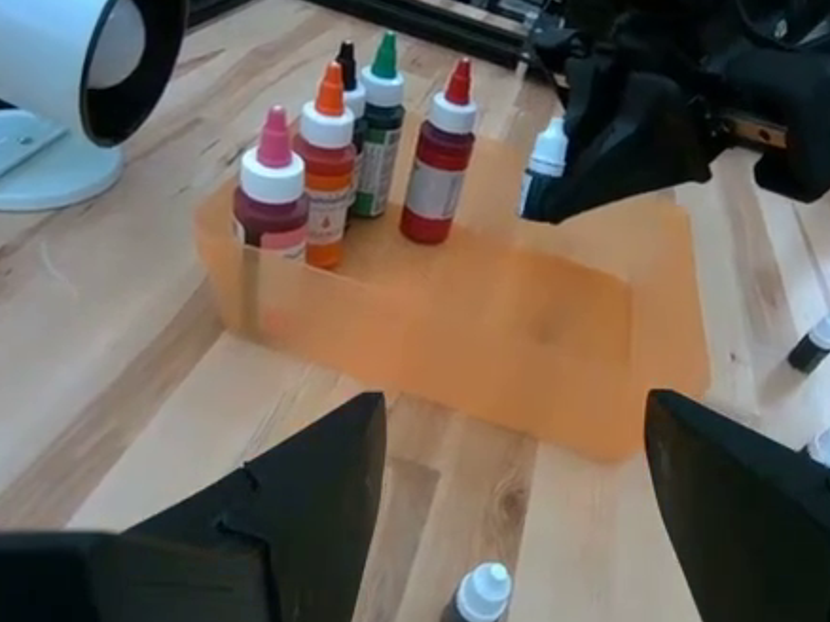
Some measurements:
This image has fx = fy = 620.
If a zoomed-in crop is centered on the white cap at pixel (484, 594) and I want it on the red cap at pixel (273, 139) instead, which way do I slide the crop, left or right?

Left

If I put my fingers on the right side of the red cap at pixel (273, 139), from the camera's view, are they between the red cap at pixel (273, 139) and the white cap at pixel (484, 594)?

Yes

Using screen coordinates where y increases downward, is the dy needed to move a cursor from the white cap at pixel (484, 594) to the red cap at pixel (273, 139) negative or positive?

Negative

